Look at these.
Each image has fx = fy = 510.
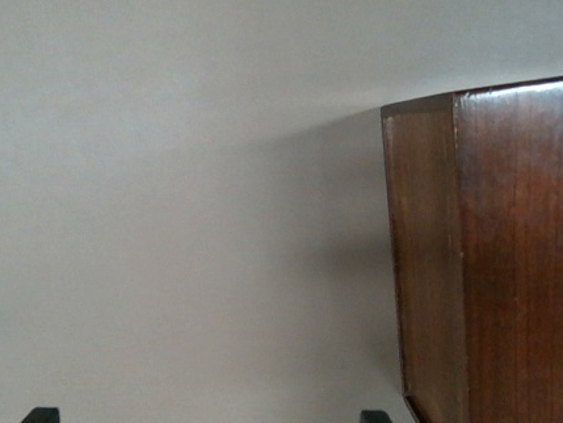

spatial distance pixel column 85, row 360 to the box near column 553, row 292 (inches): 19.8
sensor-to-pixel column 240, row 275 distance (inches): 23.1
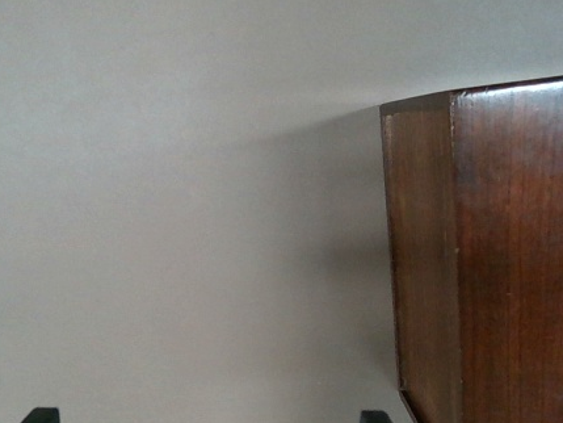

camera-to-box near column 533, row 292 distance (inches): 15.3
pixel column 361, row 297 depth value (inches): 23.9
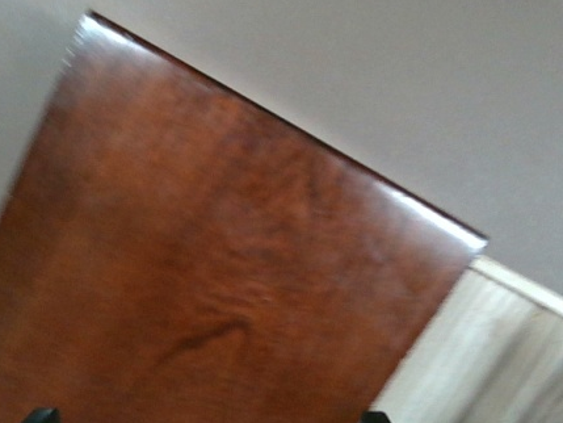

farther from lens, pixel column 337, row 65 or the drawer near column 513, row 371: pixel column 337, row 65
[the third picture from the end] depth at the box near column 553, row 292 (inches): 14.9
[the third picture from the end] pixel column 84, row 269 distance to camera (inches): 22.9
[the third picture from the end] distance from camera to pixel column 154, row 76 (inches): 21.7
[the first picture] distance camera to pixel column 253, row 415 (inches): 24.2
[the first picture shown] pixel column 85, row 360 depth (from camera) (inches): 23.5
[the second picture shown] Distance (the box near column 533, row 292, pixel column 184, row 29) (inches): 16.6
